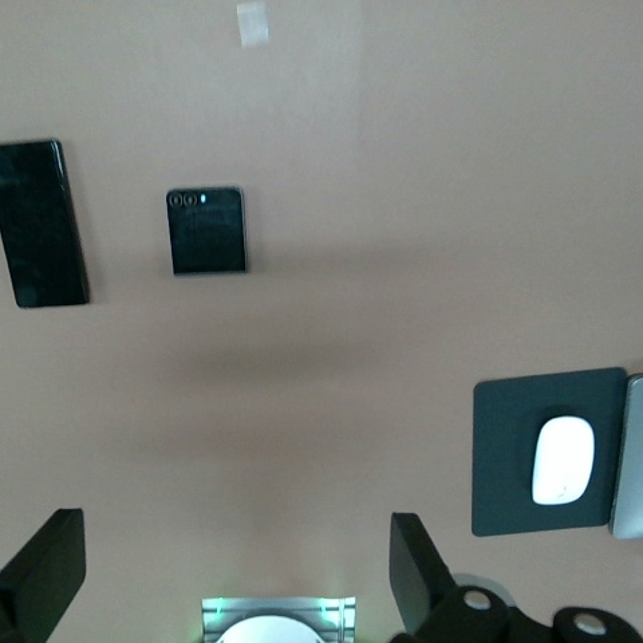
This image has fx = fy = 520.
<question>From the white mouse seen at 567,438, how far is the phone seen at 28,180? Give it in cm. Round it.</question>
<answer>61 cm</answer>
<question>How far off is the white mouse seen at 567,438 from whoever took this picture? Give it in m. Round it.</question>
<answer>0.56 m</answer>
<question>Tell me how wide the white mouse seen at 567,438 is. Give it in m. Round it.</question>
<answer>0.06 m</answer>
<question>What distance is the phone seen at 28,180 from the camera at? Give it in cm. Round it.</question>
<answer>48 cm</answer>
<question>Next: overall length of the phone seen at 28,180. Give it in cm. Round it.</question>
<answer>15 cm</answer>
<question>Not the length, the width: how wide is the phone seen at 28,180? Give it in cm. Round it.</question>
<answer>7 cm</answer>
